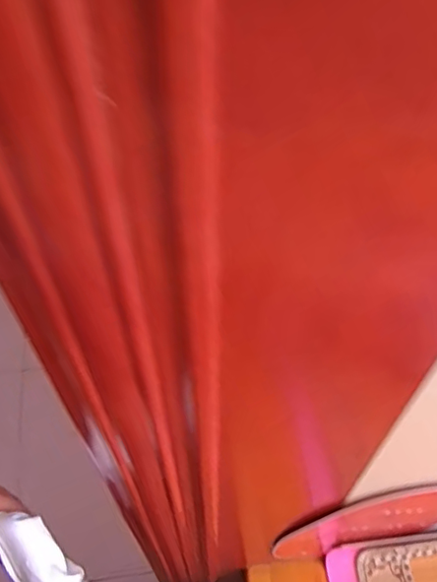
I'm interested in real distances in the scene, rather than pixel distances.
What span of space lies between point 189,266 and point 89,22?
2.68 inches

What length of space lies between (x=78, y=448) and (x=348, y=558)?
1134mm

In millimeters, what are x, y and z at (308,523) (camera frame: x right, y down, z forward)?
(74, 192, 441)

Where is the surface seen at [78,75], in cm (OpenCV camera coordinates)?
(-2.7, -4.1, 12.0)

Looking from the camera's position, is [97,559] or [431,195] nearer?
[431,195]

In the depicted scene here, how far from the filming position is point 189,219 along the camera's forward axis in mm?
148

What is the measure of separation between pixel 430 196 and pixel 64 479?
1.57m

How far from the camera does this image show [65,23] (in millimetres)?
112

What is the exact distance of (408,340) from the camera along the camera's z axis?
0.23 metres

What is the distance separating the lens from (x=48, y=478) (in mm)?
1565

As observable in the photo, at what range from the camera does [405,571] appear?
56.9 centimetres

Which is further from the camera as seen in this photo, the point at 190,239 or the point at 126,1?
the point at 190,239

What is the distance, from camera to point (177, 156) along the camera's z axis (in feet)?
0.43

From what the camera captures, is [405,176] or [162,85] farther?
[405,176]

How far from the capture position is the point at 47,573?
0.36 m

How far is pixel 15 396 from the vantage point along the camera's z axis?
170.4 cm

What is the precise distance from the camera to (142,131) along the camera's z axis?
127 millimetres

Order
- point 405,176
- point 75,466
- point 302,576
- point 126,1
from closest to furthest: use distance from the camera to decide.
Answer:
point 126,1
point 405,176
point 302,576
point 75,466

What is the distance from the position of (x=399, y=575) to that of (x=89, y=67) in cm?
61.1

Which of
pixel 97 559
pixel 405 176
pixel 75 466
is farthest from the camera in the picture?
pixel 75 466

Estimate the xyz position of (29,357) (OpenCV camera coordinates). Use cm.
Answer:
(-55.9, 20.5, 170.0)

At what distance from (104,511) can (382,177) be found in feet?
4.71
